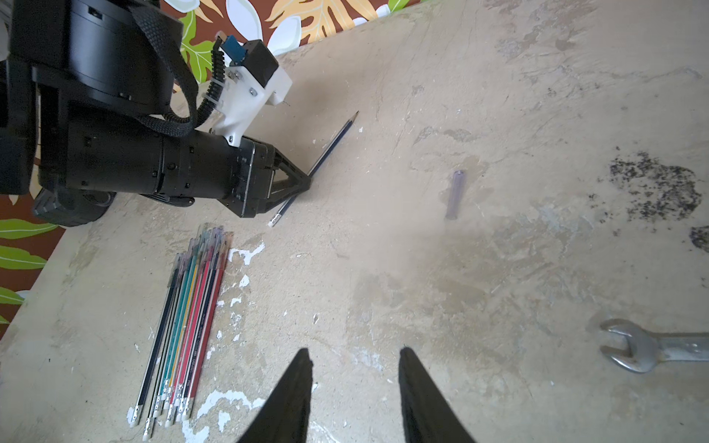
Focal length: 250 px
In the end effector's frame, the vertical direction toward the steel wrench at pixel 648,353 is down.
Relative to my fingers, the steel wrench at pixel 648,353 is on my right.
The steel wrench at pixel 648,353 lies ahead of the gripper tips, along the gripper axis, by 0.044 meters.
